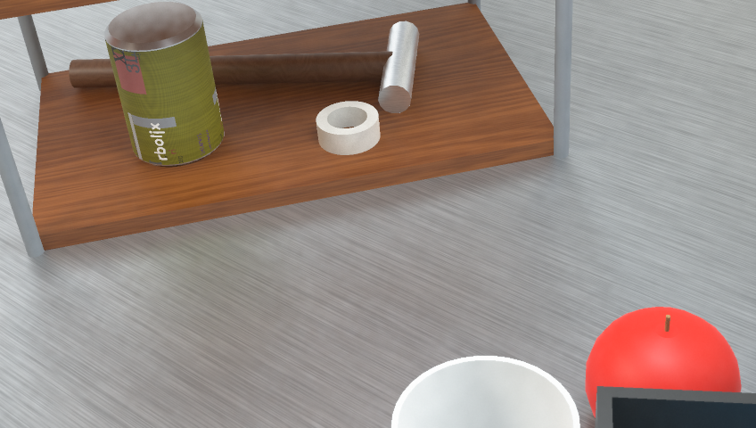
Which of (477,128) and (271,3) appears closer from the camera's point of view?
(477,128)

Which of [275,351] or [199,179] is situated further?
[199,179]

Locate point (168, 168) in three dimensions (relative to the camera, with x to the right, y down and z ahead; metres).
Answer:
(-0.164, -0.035, 0.884)

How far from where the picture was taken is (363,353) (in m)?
0.72

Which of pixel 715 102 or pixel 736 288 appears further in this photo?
pixel 715 102

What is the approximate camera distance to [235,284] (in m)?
0.79

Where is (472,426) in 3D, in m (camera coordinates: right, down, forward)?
(0.050, 0.112, 0.594)

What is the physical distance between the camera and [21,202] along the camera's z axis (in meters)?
0.80

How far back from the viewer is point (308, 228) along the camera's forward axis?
2.729 ft

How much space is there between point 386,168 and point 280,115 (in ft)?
0.41

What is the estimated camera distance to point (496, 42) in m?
1.00

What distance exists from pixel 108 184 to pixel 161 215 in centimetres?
6.4

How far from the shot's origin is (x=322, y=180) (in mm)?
855

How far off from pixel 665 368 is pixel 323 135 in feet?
1.23

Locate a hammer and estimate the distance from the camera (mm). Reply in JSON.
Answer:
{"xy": [300, 69], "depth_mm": 956}

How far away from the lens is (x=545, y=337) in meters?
0.72

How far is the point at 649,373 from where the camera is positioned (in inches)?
23.32

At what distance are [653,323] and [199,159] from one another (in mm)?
410
